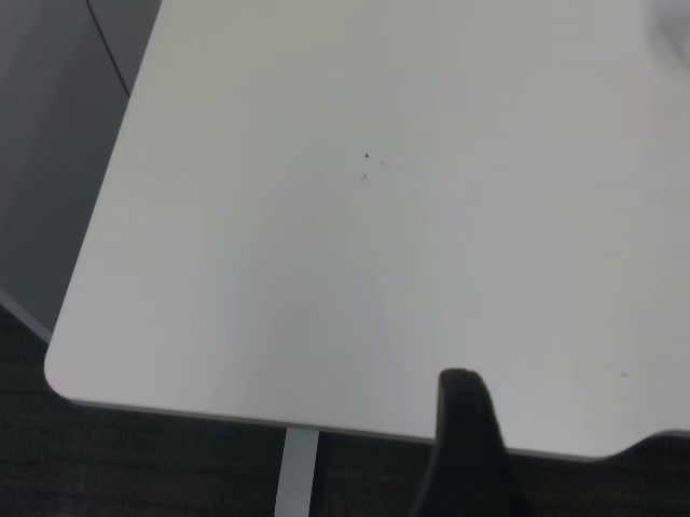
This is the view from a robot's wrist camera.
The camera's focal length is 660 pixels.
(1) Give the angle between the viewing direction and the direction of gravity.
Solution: 27 degrees
